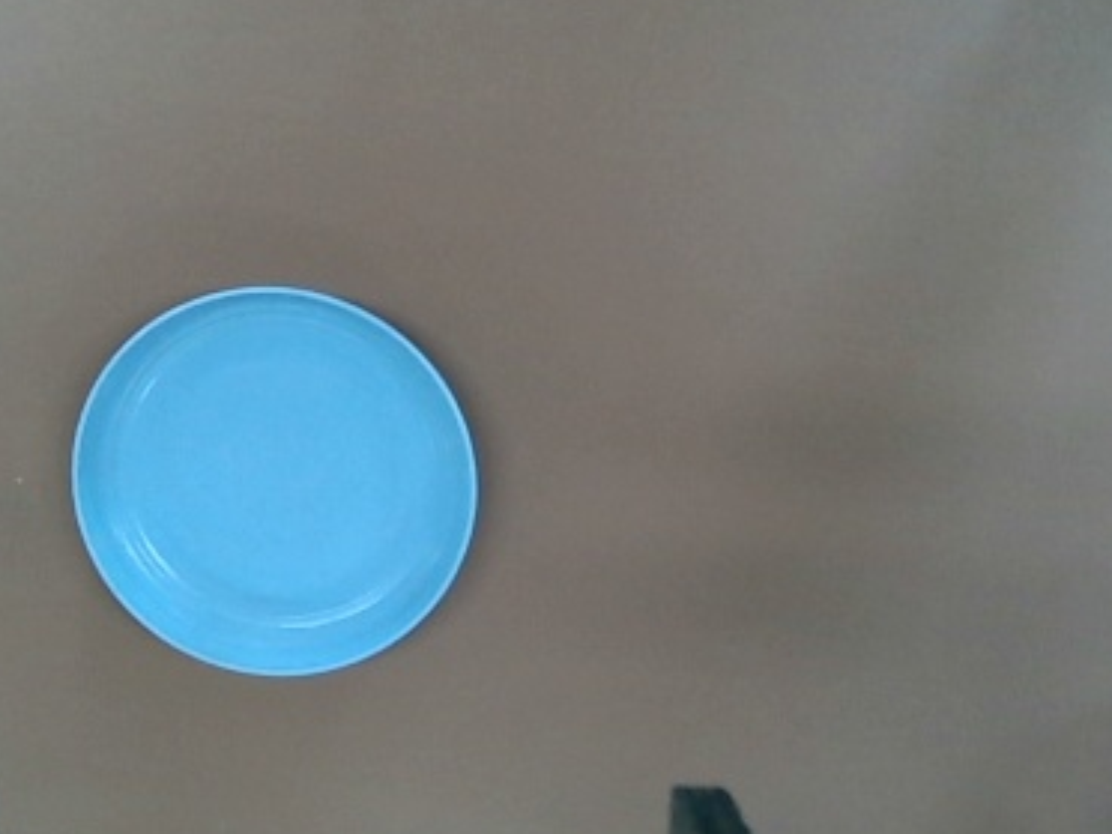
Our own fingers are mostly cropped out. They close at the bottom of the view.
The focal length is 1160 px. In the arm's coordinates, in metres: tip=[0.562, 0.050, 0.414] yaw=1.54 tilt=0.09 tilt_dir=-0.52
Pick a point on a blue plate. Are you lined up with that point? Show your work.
Blue plate: at (273, 464)
Where the gripper would land: (419, 358)
Error right in the picture: about -0.074 m
Error up in the picture: about -0.056 m
Picture right, in the arm's axes = (cos(yaw), sin(yaw)) = (cos(1.54), sin(1.54)) = (0.031, 1.000)
Picture up, in the arm's axes = (-sin(yaw), cos(yaw)) = (-1.000, 0.031)
Move = error right * picture right + error up * picture up = -0.074 * (0.031, 1.000) + (-0.056) * (-1.000, 0.031) = (0.054, -0.076) m
New position = tip + move = (0.562, 0.050) + (0.054, -0.076) = (0.616, -0.026) m
Distance to move = sqrt(0.054^2 + (-0.076)^2) = 0.093 m
Lined up (within 0.02 m)? 0.093 >= 0.02, so no
